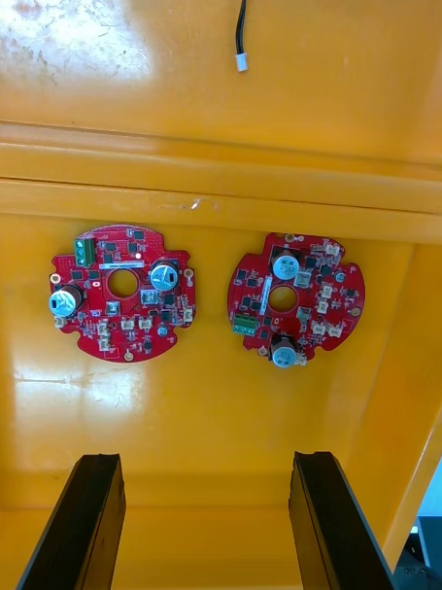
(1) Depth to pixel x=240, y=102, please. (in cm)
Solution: 21.4 centimetres
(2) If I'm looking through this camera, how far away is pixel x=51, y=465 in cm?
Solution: 31.1 centimetres
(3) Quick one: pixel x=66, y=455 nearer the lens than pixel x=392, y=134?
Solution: no
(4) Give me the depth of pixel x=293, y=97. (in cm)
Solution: 21.5 centimetres
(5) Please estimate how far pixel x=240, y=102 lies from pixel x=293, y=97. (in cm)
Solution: 3.1 centimetres
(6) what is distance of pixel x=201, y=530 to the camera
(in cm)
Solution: 33.1 centimetres
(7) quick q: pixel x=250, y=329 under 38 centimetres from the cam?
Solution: yes
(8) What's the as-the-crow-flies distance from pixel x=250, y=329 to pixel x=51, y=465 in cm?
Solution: 20.5 centimetres
